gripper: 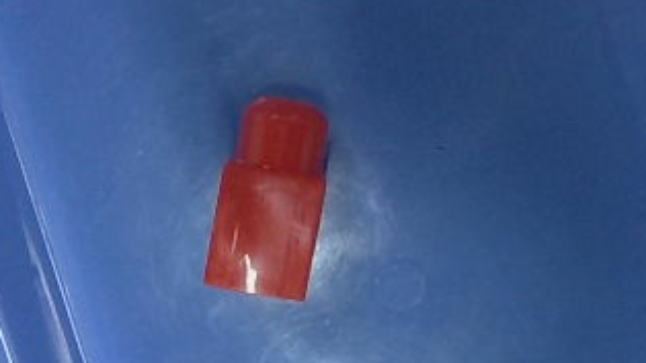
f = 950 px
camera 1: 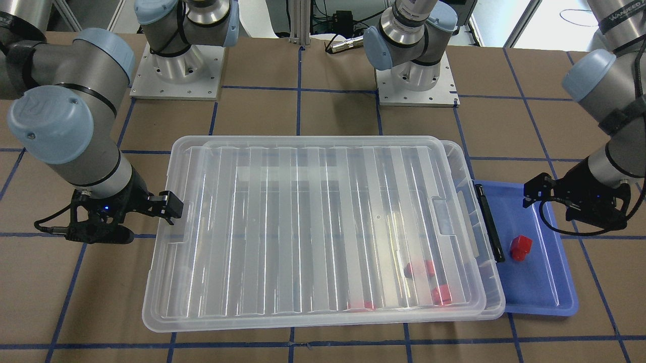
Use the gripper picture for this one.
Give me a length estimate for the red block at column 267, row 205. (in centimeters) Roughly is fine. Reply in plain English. 6 centimetres.
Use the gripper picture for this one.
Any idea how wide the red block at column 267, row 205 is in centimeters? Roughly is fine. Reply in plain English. That'd be about 3 centimetres.
